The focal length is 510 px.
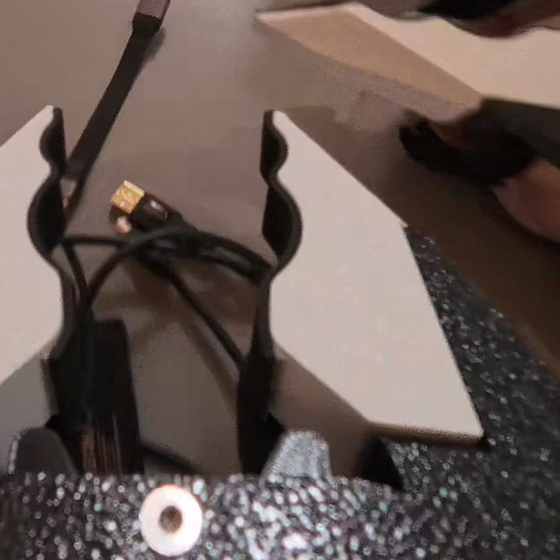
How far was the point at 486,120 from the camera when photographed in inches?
5.95

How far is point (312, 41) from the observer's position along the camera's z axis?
0.137m

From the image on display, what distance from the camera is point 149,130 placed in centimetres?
24.8

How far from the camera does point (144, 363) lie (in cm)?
22.9

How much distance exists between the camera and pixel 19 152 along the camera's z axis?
9.8cm

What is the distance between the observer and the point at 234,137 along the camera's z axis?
257mm

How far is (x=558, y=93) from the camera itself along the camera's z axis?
153mm

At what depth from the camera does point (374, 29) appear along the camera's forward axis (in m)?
0.136

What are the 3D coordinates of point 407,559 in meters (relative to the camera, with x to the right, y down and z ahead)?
(0.010, 0.024, 0.058)

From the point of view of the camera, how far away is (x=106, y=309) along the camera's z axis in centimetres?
22.9
